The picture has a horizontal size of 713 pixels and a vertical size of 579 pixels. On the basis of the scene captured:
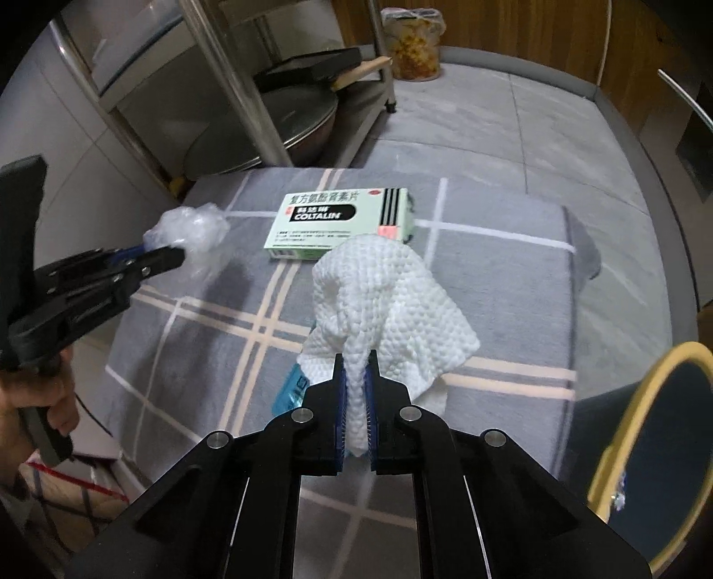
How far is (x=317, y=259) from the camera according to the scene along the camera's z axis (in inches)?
9.62

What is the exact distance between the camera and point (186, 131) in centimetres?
49.5

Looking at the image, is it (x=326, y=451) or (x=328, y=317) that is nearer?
(x=326, y=451)

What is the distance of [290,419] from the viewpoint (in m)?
0.07

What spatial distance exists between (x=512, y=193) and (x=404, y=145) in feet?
1.63

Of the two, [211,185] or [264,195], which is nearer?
[264,195]

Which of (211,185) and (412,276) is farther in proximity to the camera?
(211,185)

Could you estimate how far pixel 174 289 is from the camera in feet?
0.58

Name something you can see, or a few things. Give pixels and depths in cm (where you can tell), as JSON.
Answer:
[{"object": "green medicine box", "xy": [341, 222], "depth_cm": 23.6}, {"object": "yellow patterned bin", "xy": [411, 42]}, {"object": "white textured tissue", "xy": [383, 294], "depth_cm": 11.7}, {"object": "blue blister pack", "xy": [290, 387]}, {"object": "plastic wrap", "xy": [192, 229], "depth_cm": 17.5}]

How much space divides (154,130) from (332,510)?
0.74 m

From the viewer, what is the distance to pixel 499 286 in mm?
201

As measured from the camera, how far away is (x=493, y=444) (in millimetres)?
62

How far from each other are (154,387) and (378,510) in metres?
0.25

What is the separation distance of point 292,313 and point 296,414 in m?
0.16

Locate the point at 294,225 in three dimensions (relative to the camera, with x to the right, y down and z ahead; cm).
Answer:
(-5.9, -6.5, 24.7)

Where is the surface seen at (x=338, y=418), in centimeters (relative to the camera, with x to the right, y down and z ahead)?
(-0.6, 3.8, 7.8)

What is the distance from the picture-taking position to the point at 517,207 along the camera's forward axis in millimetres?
226

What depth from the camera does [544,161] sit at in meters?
0.54
